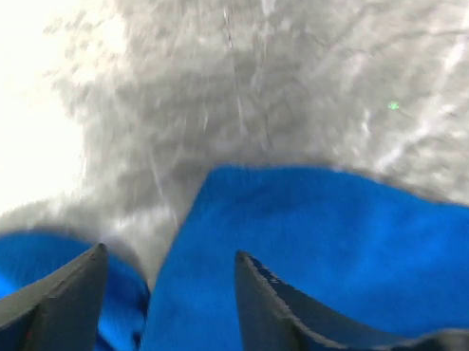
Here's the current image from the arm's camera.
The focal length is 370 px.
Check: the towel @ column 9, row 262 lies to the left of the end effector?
Yes
